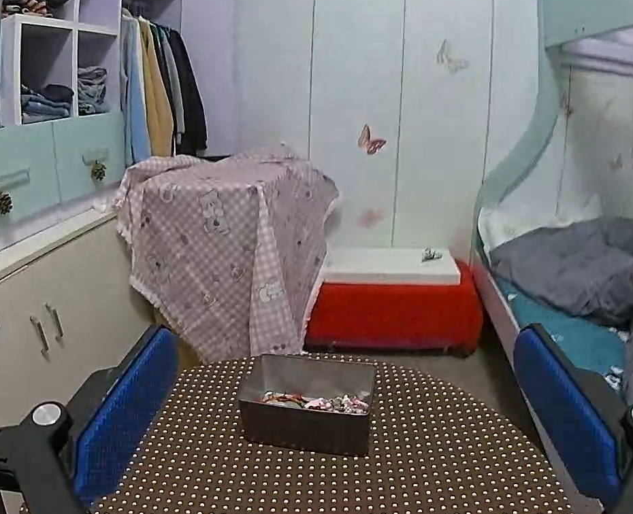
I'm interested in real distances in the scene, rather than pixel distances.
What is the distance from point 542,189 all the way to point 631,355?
1.117 metres

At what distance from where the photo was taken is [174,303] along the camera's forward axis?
1333 millimetres

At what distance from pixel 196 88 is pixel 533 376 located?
179.0 cm

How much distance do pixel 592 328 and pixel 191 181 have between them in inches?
52.89

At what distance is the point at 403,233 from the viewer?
1.925 metres

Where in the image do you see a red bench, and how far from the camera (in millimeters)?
[394,311], 1676 millimeters

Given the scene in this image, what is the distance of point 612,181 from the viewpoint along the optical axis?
1.665 meters

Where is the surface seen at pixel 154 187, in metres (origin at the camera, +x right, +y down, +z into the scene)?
(-0.504, -0.206, 1.228)

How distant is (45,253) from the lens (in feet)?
2.934

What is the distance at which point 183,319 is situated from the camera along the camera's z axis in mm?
1341

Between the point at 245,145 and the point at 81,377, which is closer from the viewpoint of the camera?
the point at 81,377

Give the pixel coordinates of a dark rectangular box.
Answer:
[305, 417]

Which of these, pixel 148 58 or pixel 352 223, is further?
pixel 352 223

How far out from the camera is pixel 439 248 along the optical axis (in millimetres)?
1922

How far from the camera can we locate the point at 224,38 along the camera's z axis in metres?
1.629

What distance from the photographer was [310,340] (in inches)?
69.88

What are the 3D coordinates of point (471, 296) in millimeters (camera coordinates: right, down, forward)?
(619, 170, 1617)

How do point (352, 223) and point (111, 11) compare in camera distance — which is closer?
point (111, 11)

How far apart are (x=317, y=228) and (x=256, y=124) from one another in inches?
22.84
